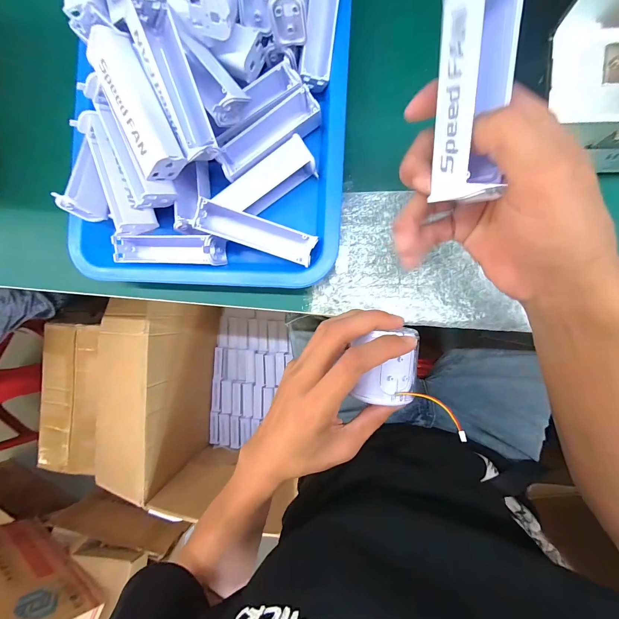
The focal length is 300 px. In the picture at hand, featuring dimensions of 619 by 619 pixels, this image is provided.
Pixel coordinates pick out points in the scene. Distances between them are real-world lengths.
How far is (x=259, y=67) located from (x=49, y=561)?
1.20 metres

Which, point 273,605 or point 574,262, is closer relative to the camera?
point 574,262

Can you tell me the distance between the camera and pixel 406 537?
0.871 ft

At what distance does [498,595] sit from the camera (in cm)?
20.7

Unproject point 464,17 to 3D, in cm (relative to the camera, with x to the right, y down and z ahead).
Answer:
(7.5, -14.2, 14.4)

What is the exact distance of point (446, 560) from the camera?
239mm

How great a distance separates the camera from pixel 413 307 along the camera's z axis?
0.27 m

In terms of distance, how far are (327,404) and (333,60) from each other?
28.6 centimetres

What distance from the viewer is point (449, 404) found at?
45.4 centimetres

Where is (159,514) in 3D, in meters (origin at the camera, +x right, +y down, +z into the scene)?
(-0.341, 0.467, 0.675)

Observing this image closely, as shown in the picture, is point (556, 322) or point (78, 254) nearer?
point (556, 322)

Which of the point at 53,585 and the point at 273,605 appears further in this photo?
the point at 53,585

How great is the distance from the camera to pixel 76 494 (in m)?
1.17

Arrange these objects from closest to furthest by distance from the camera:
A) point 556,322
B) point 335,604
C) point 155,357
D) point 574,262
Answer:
point 574,262
point 556,322
point 335,604
point 155,357

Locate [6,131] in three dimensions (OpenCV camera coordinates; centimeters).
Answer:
(-37.5, -22.0, 36.7)

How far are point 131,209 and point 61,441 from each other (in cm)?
82.8

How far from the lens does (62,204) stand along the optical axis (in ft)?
0.88

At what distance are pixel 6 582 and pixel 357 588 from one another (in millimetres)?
931

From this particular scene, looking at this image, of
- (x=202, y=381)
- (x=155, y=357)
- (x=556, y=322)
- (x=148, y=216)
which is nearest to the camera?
(x=556, y=322)

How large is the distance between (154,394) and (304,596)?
23.73 inches

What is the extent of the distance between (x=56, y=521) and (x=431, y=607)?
1146mm

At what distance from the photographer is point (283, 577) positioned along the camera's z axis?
23.4 centimetres

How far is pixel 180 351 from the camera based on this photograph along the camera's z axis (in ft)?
2.58
